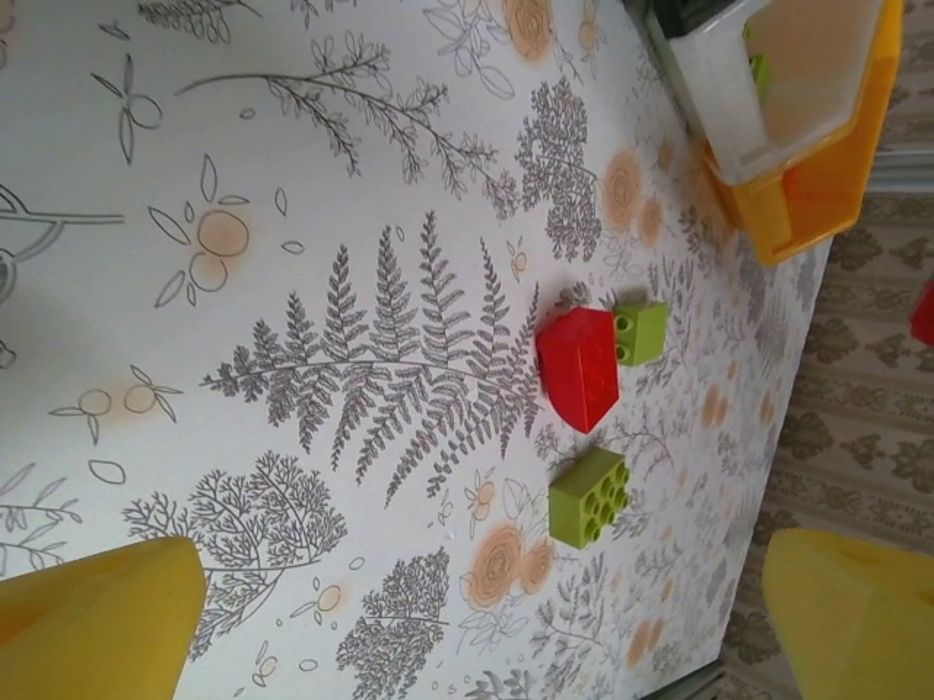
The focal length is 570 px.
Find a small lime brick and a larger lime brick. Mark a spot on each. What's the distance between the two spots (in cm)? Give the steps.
Small lime brick: at (639, 331), depth ≈ 30.2 cm
Larger lime brick: at (590, 496), depth ≈ 28.3 cm
Offset across the image ≈ 8.8 cm
Depth offset = 30.2 − 28.3 = 1.9 cm
Total distance = √(offset across the image² + depth offset²) = √(8.8² + 1.9²) = 9.0 cm
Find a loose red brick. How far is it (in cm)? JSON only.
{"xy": [580, 365], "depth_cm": 23.9}
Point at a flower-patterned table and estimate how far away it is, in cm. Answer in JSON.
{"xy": [292, 175], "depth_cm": 14.9}
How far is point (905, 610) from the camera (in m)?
0.07
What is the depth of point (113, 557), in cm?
8.3
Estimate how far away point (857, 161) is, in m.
0.40
